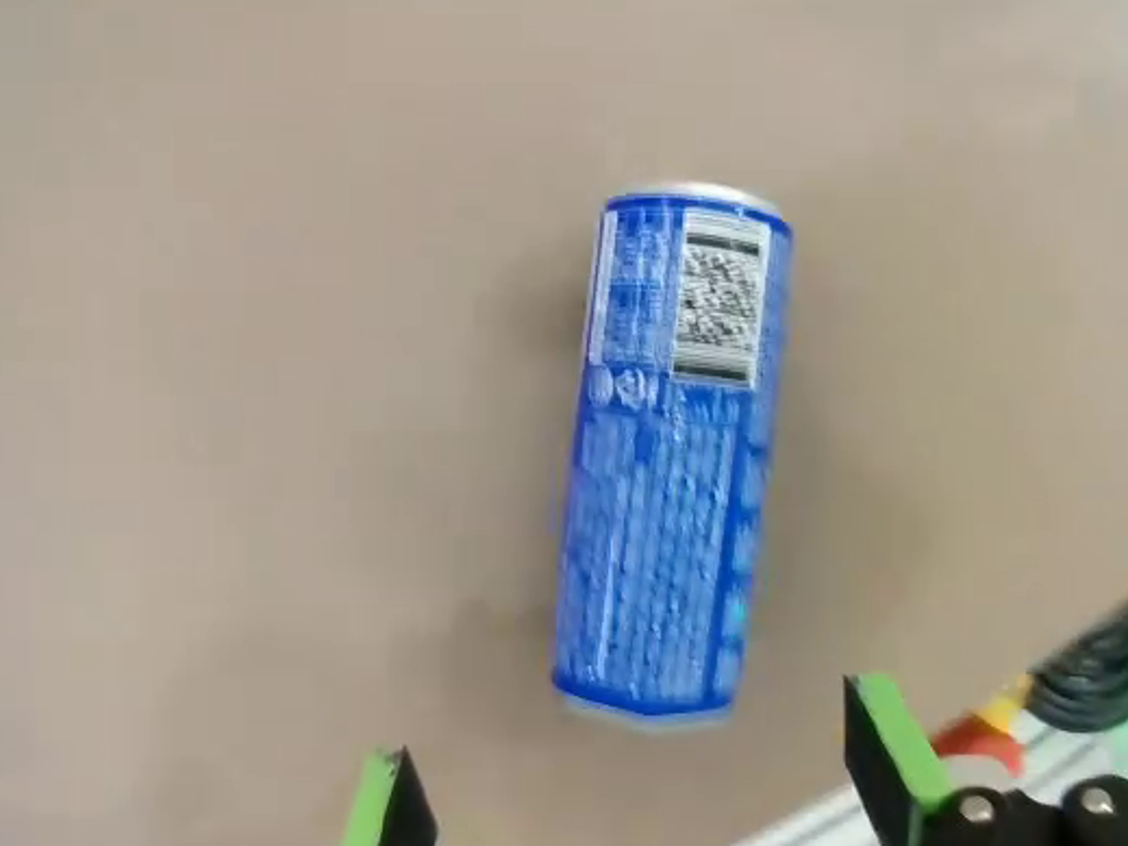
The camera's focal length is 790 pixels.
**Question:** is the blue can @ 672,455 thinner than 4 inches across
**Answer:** Yes.

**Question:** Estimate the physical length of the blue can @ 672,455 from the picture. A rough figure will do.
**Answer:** 5 inches.

